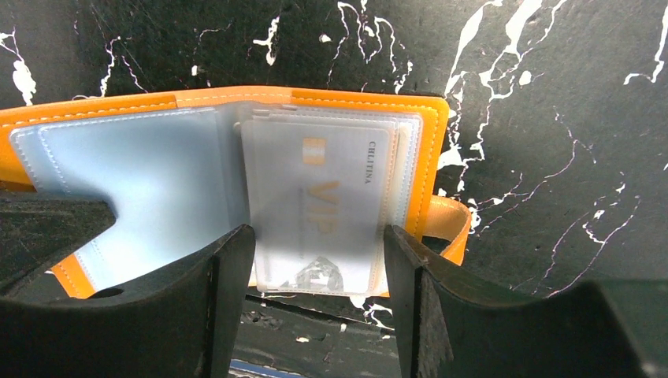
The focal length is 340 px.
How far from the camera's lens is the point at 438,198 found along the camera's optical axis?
0.146 meters

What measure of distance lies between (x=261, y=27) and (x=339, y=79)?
0.105 ft

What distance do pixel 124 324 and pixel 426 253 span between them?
0.266 ft

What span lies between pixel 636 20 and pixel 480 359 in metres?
0.122

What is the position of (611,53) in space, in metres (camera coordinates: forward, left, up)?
(0.114, -0.094, 0.047)

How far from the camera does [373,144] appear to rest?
12.7 cm

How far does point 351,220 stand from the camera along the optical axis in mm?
145

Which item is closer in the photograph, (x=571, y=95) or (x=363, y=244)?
(x=571, y=95)

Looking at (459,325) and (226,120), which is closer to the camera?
(459,325)

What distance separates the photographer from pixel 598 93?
0.121 meters

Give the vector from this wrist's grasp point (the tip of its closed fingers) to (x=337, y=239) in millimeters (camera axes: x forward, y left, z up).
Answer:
(1, -9, -3)

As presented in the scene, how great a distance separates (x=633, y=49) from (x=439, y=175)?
0.075 metres

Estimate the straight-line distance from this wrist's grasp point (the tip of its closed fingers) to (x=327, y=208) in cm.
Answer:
1.4

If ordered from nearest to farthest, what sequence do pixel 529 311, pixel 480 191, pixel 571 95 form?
pixel 529 311 < pixel 571 95 < pixel 480 191

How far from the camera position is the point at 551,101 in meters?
0.124

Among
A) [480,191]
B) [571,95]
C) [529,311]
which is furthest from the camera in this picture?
[480,191]

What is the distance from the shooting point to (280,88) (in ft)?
0.415

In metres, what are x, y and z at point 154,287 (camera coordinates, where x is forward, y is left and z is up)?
(0.080, 0.043, -0.022)

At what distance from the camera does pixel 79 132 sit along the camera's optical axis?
0.365 feet

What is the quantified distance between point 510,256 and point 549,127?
0.064 meters

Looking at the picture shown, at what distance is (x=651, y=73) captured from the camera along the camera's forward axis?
0.382 ft

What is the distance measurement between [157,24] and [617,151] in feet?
0.586

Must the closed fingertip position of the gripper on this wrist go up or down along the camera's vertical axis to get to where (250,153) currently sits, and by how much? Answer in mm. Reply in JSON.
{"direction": "up", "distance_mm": 32}

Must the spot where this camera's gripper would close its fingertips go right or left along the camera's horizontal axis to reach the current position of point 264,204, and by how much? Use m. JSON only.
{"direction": "left", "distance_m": 0.021}

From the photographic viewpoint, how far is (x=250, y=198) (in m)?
0.141

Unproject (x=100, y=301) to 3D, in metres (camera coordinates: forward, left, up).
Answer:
(0.065, 0.045, -0.021)

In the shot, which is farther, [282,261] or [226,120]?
[282,261]
